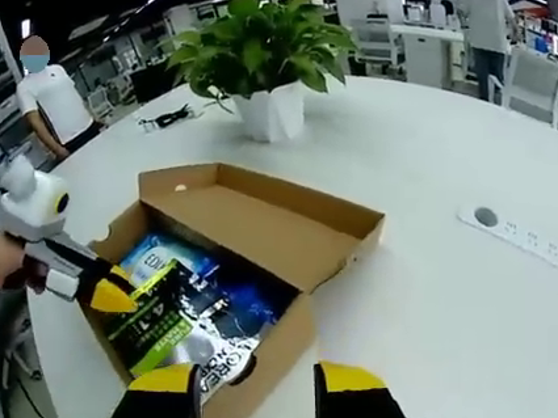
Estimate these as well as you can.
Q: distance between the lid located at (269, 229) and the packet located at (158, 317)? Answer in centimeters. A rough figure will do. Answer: 16 centimeters
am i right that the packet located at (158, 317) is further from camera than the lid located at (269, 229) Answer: no
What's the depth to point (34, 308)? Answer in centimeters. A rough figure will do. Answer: 37 centimeters
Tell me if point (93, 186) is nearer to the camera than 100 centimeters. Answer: yes
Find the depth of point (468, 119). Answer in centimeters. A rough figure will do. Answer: 56 centimeters
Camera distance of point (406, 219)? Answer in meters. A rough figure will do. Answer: 0.36 meters
